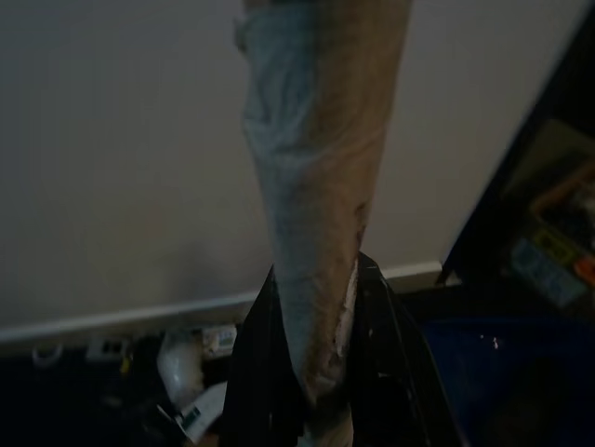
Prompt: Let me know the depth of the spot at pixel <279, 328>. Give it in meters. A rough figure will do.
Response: Relative to the camera, the spot at pixel <279, 328> sits at a depth of 0.07 meters.

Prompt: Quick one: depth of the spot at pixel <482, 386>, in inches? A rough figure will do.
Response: The z-distance from the camera to the spot at pixel <482, 386> is 30 inches.

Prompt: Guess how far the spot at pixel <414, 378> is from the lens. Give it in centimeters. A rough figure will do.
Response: The estimated depth of the spot at pixel <414, 378> from the camera is 6 centimeters.

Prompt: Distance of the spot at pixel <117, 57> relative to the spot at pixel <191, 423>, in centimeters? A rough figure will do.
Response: A straight line from the spot at pixel <191, 423> to the spot at pixel <117, 57> would be 52 centimeters long.

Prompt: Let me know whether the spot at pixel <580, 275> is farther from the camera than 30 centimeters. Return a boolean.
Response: True

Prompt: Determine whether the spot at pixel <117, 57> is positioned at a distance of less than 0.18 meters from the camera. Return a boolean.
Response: False

